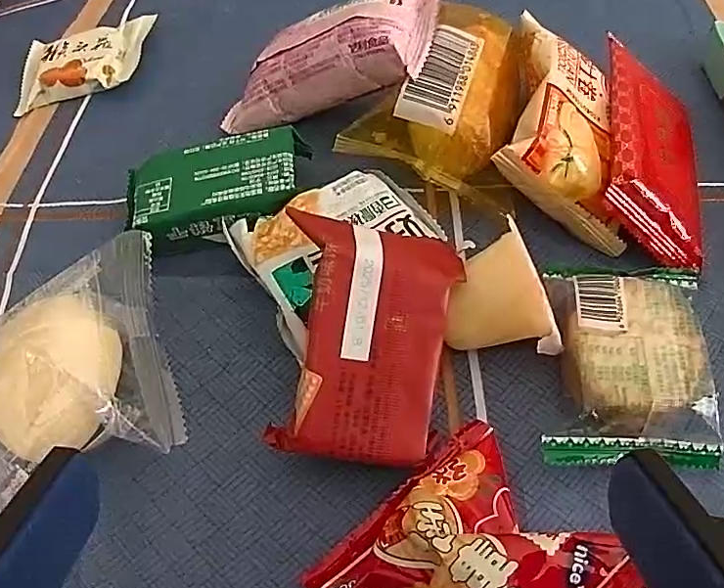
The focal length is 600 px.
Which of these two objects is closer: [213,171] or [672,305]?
[672,305]

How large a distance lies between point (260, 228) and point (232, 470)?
0.290ft

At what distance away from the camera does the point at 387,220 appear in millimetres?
213

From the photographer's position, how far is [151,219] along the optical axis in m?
0.224

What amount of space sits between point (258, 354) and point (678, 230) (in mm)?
168

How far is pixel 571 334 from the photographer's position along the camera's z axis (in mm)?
192

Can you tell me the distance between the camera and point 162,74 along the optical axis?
31.2 cm

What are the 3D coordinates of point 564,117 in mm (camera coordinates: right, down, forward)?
(77, -66, 213)

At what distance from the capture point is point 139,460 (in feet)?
0.642

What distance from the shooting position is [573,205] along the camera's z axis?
21.2 cm

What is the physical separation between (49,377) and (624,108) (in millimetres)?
239

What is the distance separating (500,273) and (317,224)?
60 millimetres

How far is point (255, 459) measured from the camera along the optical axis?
7.68 inches

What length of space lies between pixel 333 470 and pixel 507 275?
8.4 cm

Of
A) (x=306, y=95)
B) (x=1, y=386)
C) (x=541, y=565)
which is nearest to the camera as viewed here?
(x=541, y=565)

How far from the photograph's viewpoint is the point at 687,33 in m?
0.306

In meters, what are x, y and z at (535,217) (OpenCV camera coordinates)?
(0.072, -0.031, 0.240)

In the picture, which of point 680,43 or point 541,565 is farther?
point 680,43

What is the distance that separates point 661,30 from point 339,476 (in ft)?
1.021

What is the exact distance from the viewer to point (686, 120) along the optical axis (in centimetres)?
25.8

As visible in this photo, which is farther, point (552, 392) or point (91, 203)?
point (91, 203)

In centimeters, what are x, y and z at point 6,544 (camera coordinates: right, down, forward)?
(-5.2, 3.7, 7.1)

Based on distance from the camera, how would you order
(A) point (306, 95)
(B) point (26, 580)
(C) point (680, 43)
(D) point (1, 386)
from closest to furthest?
(B) point (26, 580) → (D) point (1, 386) → (A) point (306, 95) → (C) point (680, 43)
